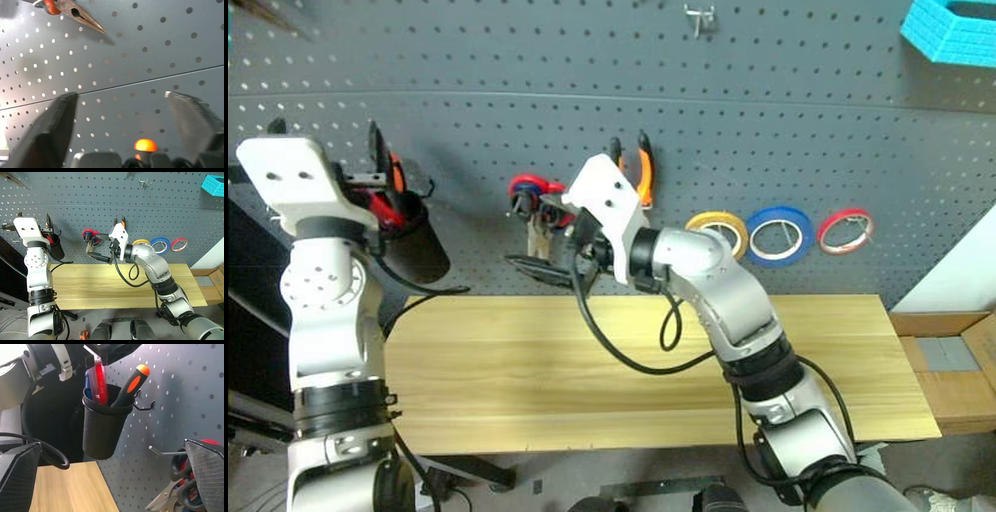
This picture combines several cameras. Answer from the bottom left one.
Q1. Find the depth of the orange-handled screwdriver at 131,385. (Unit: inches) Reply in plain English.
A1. From the viewpoint of this photo, the orange-handled screwdriver at 131,385 is 12.5in away.

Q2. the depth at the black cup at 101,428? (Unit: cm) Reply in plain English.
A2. From the viewpoint of this photo, the black cup at 101,428 is 33.0cm away.

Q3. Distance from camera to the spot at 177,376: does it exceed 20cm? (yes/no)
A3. yes

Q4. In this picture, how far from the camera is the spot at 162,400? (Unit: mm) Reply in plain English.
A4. From where the picture was taken, the spot at 162,400 is about 310mm away.

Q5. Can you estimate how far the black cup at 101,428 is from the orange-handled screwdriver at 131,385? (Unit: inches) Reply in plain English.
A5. The actual distance between the orange-handled screwdriver at 131,385 and the black cup at 101,428 is close to 3.1in.

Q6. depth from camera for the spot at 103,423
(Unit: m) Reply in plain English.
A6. The range from the camera to the spot at 103,423 is 0.323m.

